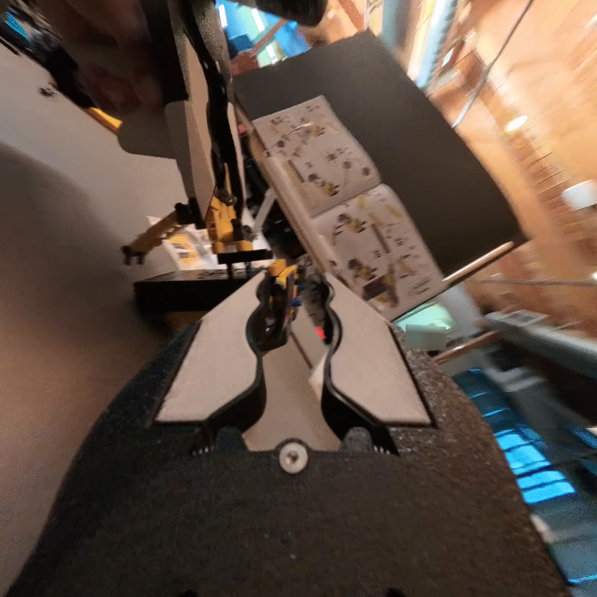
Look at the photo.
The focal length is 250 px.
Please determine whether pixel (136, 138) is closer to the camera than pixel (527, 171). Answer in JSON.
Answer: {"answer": true}
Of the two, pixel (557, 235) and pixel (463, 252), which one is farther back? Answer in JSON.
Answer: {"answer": "pixel (557, 235)"}
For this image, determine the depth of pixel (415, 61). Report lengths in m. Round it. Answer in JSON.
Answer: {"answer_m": 3.2}
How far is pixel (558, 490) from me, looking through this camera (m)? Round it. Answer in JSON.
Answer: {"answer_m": 4.5}
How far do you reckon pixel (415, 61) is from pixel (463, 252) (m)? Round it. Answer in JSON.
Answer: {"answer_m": 4.4}
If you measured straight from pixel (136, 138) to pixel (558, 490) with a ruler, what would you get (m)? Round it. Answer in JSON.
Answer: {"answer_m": 7.4}
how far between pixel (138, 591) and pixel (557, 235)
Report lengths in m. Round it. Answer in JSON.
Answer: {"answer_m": 5.1}
